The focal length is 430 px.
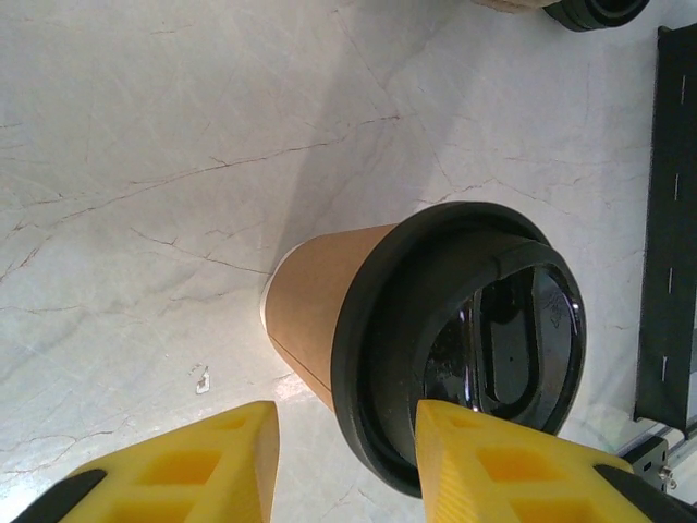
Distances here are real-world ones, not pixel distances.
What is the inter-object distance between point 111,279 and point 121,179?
0.123 ft

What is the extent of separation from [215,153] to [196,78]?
0.096 ft

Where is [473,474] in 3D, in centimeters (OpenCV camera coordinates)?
(1.9, 3.1, 6.2)

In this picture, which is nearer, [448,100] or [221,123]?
[221,123]

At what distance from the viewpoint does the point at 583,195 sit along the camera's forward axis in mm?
324

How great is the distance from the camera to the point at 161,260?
0.551 feet

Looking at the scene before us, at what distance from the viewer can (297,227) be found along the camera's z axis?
198mm

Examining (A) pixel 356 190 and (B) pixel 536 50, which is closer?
(A) pixel 356 190

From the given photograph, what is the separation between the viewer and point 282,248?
195 millimetres

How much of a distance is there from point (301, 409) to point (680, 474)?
497 millimetres

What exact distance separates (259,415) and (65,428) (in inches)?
4.59

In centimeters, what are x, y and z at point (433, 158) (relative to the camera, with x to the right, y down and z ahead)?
(5.1, -5.9, 24.0)

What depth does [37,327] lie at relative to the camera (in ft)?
0.485

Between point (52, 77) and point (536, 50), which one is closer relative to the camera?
point (52, 77)

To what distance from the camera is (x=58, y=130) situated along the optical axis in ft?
0.481

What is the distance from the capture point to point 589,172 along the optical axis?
326 mm

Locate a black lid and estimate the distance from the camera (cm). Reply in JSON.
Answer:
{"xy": [479, 339], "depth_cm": 10.7}

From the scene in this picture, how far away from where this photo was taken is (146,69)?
16.0 centimetres
